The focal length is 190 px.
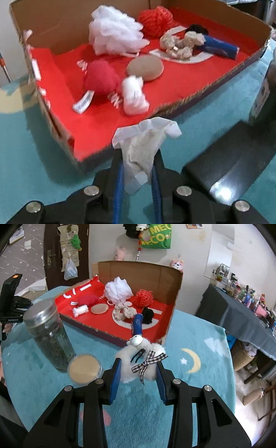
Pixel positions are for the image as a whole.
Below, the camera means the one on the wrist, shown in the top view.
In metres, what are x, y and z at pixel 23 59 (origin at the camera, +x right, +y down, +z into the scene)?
(-0.792, -0.361, 1.123)

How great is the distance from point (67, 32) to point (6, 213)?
0.316 meters

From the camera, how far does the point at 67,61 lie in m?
0.320

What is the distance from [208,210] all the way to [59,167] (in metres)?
0.167

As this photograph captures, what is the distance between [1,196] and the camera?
0.161 metres

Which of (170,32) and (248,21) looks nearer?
(248,21)

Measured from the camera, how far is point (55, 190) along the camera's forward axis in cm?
17.0

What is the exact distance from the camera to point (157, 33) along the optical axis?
1.149 feet

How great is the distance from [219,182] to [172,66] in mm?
212

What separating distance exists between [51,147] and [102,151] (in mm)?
85

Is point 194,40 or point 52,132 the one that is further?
point 194,40

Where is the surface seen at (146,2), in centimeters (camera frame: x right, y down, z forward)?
(1.9, -24.6, 38.1)

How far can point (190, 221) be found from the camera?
0.062m

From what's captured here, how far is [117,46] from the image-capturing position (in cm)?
29.1

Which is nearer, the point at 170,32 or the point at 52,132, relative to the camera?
the point at 52,132

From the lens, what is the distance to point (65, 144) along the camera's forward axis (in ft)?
0.459

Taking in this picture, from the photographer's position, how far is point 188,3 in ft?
1.230
